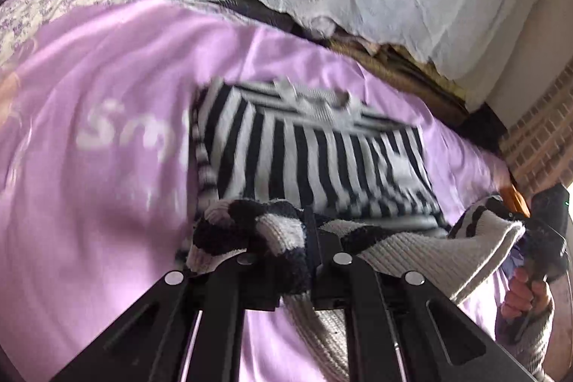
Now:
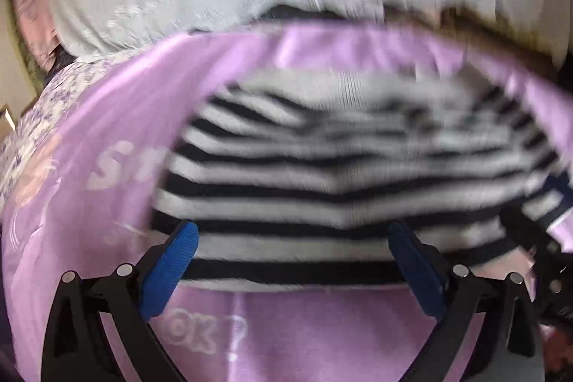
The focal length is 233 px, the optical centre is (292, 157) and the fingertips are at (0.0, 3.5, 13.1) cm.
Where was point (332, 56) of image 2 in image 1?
[289, 65]
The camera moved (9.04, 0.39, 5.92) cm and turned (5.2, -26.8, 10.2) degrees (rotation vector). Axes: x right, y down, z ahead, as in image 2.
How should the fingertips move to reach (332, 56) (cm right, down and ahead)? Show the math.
Match in image 1: (289, 65)
Lens distortion: too large to triangulate
Depth ≈ 31.0 cm
Right of the camera ≈ 5.8 cm
Down from the camera ≈ -14.6 cm
From the fingertips = (right, down, depth) - fingertips = (5.8, -14.6, 31.0) - (0.0, 3.5, 13.1) = (5.8, -18.1, 17.9) cm
Is that point where the fingertips would close? no
